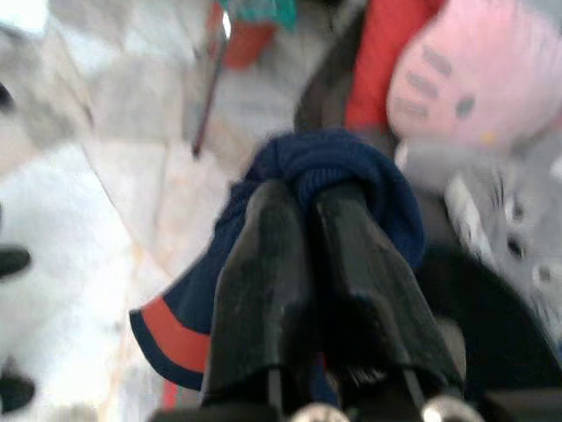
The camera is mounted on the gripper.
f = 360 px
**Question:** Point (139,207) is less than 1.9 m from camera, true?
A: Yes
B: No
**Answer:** A

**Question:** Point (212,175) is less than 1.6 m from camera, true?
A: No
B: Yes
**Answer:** B

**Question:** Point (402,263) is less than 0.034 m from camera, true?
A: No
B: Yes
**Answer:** A

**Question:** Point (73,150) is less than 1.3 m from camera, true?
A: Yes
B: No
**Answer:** A

